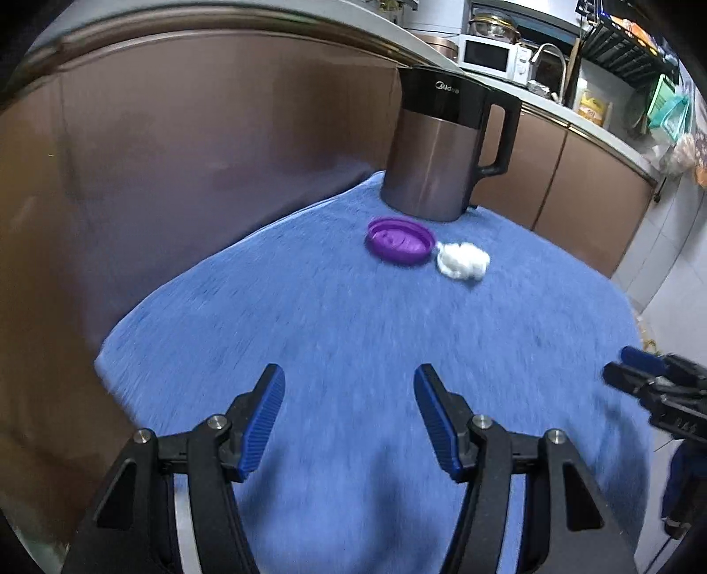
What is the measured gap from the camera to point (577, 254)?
0.84m

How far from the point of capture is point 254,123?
0.25 metres

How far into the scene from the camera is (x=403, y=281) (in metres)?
0.29

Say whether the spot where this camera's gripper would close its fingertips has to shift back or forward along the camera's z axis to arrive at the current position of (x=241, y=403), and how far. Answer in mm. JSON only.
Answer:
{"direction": "back", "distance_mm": 44}

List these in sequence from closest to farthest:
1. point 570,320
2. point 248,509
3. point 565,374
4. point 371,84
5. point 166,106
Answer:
1. point 248,509
2. point 166,106
3. point 565,374
4. point 570,320
5. point 371,84

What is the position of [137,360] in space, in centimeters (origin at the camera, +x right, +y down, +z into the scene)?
(-18.6, 5.5, 17.8)

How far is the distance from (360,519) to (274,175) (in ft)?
1.23

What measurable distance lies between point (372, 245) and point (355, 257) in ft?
0.09

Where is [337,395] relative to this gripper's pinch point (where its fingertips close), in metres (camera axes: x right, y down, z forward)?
(-0.009, 0.037, 0.058)

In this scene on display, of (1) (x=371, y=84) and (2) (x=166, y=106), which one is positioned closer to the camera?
(2) (x=166, y=106)

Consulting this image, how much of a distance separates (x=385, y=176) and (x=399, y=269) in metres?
0.20

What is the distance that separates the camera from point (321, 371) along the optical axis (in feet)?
0.66

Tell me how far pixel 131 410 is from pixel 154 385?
0.109 feet

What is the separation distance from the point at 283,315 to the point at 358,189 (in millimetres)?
312

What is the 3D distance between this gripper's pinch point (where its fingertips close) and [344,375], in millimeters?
75

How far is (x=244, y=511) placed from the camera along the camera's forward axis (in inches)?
4.69

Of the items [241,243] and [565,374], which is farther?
[241,243]

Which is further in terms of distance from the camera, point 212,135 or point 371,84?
point 371,84

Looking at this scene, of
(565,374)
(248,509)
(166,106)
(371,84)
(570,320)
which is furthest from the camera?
(371,84)

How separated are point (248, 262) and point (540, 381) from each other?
330 millimetres

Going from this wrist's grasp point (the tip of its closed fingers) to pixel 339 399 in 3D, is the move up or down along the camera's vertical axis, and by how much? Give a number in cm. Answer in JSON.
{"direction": "down", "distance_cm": 4.0}

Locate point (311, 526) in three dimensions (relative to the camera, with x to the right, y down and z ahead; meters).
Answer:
(-0.023, 0.139, 0.119)

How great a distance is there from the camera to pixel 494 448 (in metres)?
0.06

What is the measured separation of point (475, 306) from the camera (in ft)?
0.88

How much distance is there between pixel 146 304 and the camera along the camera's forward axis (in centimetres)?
22.0

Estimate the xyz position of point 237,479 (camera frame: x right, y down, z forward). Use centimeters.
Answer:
(-3.2, 5.2, 6.0)

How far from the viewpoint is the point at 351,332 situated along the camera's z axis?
0.763ft
